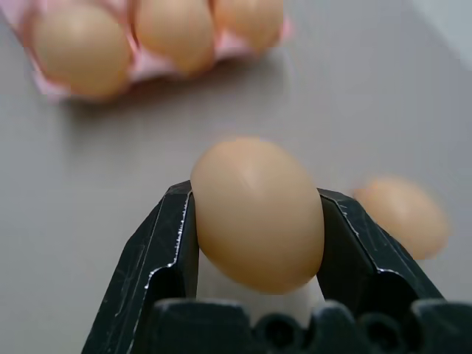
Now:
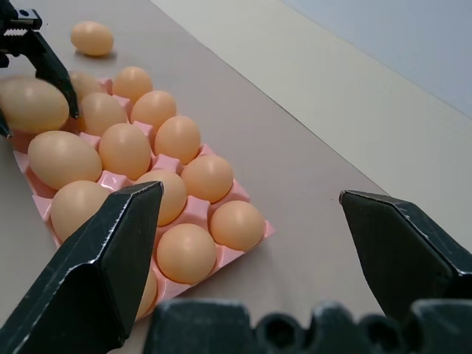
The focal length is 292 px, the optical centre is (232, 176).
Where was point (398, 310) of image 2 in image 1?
on the gripper
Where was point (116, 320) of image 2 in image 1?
on the gripper
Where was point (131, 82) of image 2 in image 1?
out of view
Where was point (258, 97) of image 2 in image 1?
out of view
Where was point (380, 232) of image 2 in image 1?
on the gripper
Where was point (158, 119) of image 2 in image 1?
out of view
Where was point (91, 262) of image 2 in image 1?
on the gripper
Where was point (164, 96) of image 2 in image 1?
out of view
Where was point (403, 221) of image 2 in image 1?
on the gripper
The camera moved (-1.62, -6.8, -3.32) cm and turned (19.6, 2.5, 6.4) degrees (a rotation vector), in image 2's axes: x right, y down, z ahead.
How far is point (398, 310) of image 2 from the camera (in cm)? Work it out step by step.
In image 1: it moves with the camera, so can't triangulate
Estimated depth ≈ 7.1 cm
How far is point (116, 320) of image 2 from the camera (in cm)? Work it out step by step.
In image 1: it moves with the camera, so can't triangulate
Estimated depth ≈ 6.3 cm
